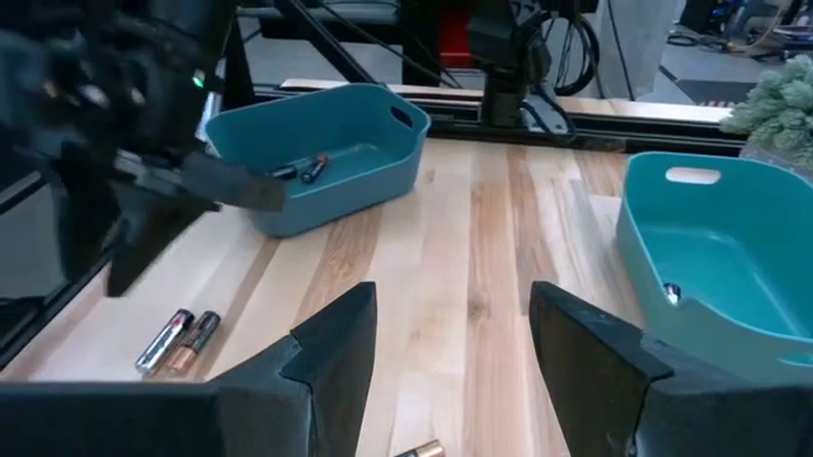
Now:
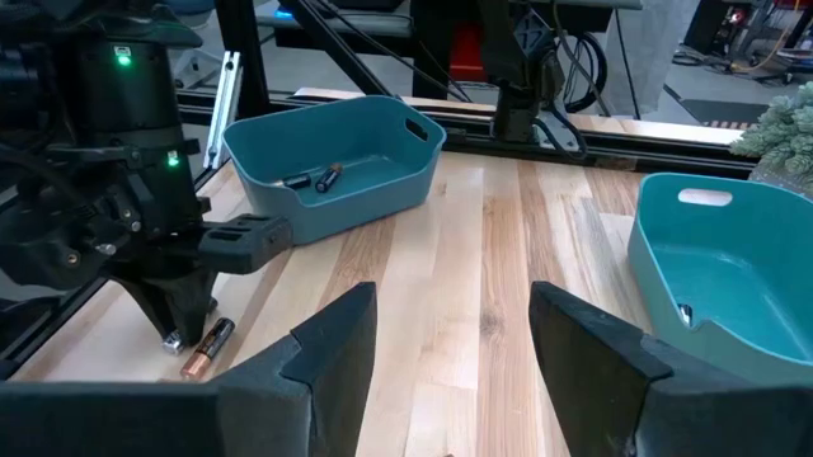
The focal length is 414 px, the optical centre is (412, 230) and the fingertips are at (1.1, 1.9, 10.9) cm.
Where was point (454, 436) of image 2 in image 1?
[440, 422]
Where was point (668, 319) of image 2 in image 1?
[654, 298]
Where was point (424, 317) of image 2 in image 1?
[412, 305]
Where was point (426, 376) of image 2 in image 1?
[412, 362]
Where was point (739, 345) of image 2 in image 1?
[724, 323]
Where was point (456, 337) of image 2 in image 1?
[443, 323]
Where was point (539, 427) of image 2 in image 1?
[525, 412]
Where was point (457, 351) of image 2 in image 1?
[444, 337]
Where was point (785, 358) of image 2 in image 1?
[771, 334]
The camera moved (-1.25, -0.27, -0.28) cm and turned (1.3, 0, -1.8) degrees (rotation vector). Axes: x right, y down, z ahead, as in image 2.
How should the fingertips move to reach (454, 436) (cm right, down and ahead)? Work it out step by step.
In image 1: (440, 422)
Lens distortion: small
With the camera's turn undone = (440, 422) rotated by (-1.3, 0, 1.8) degrees = (434, 434)
Parallax in x = 434 - 454 = -20 px
Pixels from centre = 434 - 412 = 22 px
Depth = (focal length * move right - pixels from centre * move ahead) / parallax = (414 * (-1.25) - 22 * (-0.28)) / (-20) = (-517.5 - (-6.16)) / (-20) = -511.34 / (-20) = 25.6 cm
Right of the camera = (x - centre x) * depth / focal length = (454 - 412) * 25.6 / 414 = 2.6 cm
Down from the camera = (y - centre y) * depth / focal length = (436 - 230) * 25.6 / 414 = 12.7 cm
Offset = (right, down, depth) - fingertips = (2.6, 12.7, 25.6) - (1.1, 1.9, 10.9) = (1.5, 10.8, 14.7) cm
Is that point where the fingertips would close? no
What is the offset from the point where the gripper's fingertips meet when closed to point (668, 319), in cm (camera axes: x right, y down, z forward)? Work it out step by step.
In image 1: (654, 298)
Lens distortion: small
With the camera's turn undone = (654, 298) rotated by (-1.3, 0, 1.8) degrees = (653, 315)
Parallax in x = 653 - 668 = -15 px
Pixels from centre = 653 - 412 = 241 px
Depth = (focal length * move right - pixels from centre * move ahead) / parallax = (414 * (-1.25) - 241 * (-0.28)) / (-15) = (-517.5 - (-67.48)) / (-15) = -450.02 / (-15) = 30.0 cm
Right of the camera: about 18.8 cm
Down from the camera: about 6.5 cm
Offset = (right, down, depth) - fingertips = (18.8, 6.5, 30.0) - (1.1, 1.9, 10.9) = (17.7, 4.6, 19.1) cm
Is that point where the fingertips would close? no
